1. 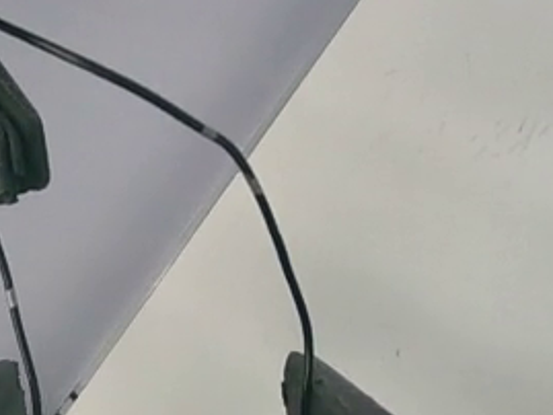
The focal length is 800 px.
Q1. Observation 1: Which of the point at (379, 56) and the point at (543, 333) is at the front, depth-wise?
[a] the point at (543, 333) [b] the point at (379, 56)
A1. [a]

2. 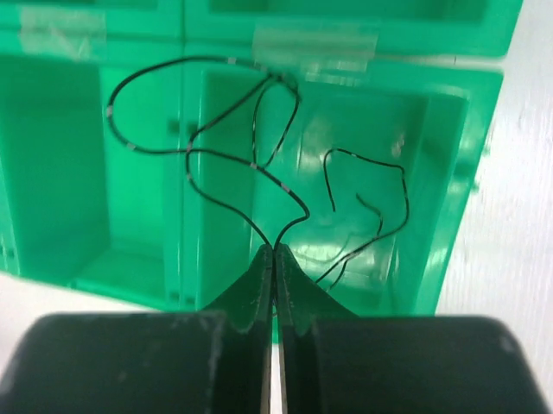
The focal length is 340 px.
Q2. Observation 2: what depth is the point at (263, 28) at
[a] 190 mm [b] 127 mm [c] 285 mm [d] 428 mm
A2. [b]

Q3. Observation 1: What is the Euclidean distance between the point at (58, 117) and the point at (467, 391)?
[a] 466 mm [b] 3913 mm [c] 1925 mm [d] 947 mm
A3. [a]

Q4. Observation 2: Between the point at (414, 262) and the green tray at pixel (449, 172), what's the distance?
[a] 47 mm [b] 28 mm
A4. [a]

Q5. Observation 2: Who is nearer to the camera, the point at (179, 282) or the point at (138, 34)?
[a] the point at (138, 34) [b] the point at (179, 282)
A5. [a]

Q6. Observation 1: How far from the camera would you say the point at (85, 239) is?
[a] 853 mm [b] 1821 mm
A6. [a]

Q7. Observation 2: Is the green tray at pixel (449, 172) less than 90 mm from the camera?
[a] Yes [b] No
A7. [b]

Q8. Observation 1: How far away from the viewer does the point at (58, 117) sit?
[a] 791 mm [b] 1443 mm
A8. [a]

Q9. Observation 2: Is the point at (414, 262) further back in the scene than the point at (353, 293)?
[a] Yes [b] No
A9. [b]

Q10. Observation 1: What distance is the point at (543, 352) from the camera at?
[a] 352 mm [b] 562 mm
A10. [b]

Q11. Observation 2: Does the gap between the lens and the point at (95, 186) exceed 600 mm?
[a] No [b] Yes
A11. [a]

